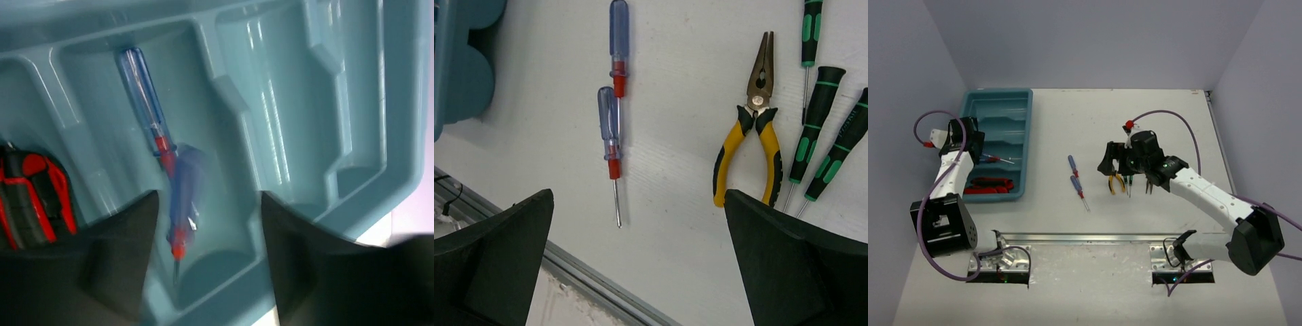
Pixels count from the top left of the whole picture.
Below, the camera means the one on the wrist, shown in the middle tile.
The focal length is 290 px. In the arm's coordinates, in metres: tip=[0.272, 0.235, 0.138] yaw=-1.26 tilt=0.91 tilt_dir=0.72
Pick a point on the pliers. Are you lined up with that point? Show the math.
Pliers: pixel (757, 100)
Going straight down, the gripper lands at: (708, 171)
Offset right in the picture ≈ 0.046 m
Offset up in the picture ≈ 0.065 m
Picture right, in the arm's axes = (cos(yaw), sin(yaw)) = (cos(-1.26), sin(-1.26)) = (0.306, -0.952)
Picture up, in the arm's axes = (-sin(yaw), cos(yaw)) = (0.952, 0.306)
Move = offset right × picture right + offset up × picture up = 0.046 × (0.306, -0.952) + 0.065 × (0.952, 0.306) = (0.076, -0.024) m
Target = tip + move = (0.272, 0.235) + (0.076, -0.024) = (0.348, 0.211) m
Length of the move = √(0.076² + (-0.024)²) = 0.080 m
Lined up (within 0.02 m)? 0.080 ≥ 0.02, so no
